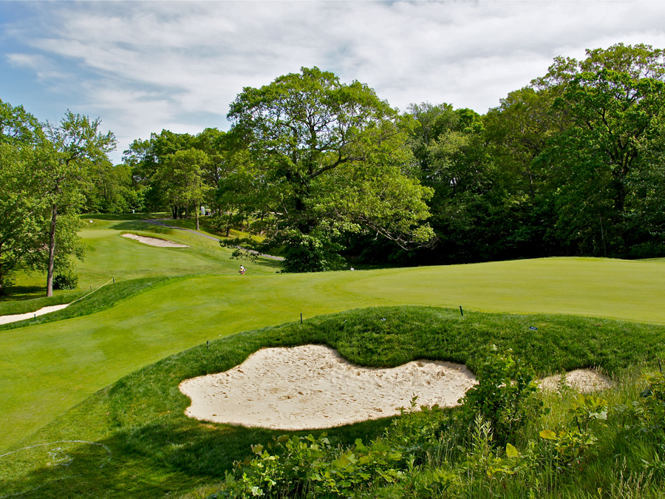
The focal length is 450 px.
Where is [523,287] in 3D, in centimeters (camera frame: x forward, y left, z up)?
(1299, -556, -109)

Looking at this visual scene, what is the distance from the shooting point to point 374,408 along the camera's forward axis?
7.60 metres

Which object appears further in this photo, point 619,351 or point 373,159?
point 373,159

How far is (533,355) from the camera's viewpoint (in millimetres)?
8151

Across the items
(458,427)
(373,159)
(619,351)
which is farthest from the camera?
(373,159)

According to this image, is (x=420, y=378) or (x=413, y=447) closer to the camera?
(x=413, y=447)

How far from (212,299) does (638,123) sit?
3061 centimetres

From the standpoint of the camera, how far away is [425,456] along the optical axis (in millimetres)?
4220

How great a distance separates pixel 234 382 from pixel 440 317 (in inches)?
188

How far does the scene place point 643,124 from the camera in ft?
99.4

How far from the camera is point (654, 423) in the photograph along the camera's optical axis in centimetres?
357

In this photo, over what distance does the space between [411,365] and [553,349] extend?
2.66 metres

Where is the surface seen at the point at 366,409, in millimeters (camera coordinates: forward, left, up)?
(7605, -574, -2721)

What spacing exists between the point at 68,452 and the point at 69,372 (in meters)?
4.08

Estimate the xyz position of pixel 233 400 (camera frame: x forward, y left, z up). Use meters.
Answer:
(8.69, 1.94, -2.94)

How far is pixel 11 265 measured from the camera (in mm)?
29629

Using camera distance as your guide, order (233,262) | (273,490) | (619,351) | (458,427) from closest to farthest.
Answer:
(273,490) → (458,427) → (619,351) → (233,262)

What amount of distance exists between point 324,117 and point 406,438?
26.1 meters

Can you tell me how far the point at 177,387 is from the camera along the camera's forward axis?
9.24 metres

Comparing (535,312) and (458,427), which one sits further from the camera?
(535,312)

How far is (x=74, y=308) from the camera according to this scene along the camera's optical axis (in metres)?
17.1

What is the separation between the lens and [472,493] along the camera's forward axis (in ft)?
10.3

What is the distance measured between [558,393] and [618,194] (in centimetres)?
3260
